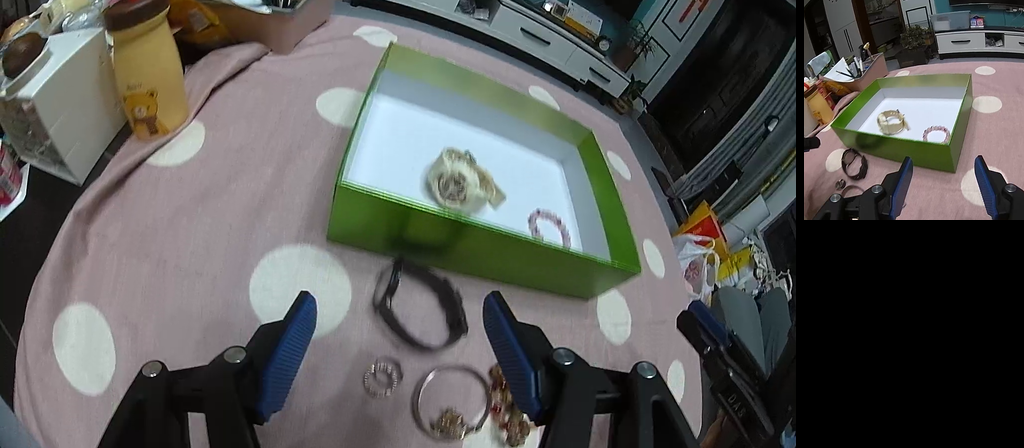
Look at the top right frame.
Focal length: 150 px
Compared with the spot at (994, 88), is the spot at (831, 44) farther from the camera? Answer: yes
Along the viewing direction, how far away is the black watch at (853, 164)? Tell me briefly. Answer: About 297 mm.
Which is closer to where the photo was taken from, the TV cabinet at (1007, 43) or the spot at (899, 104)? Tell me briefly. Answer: The spot at (899, 104).
